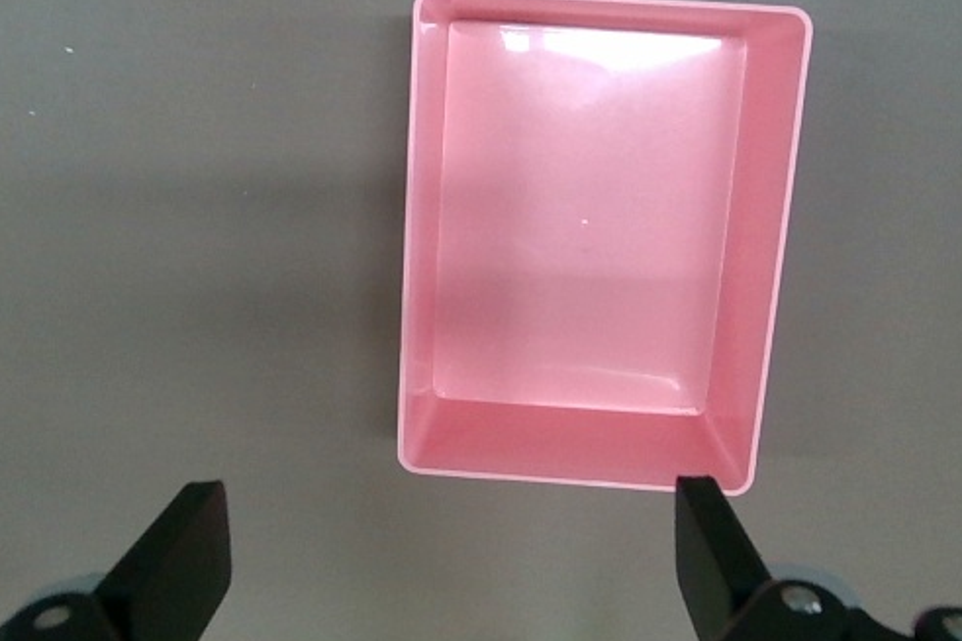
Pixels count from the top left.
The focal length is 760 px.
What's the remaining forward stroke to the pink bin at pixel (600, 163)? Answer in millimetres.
~414 mm.
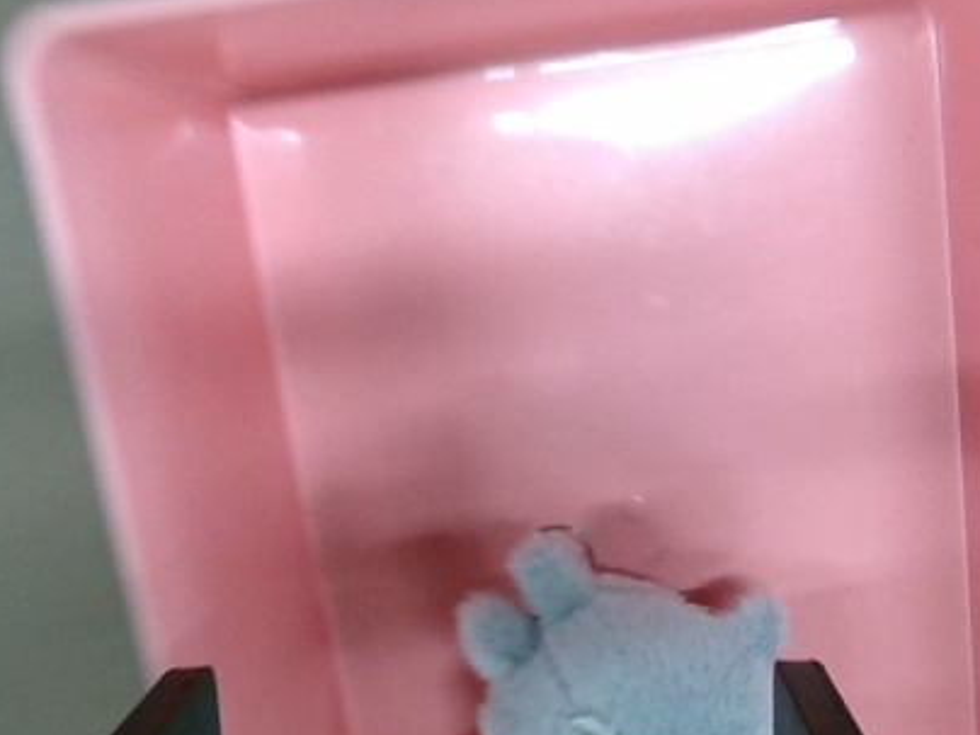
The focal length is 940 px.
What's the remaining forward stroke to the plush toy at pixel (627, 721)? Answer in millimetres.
~89 mm.
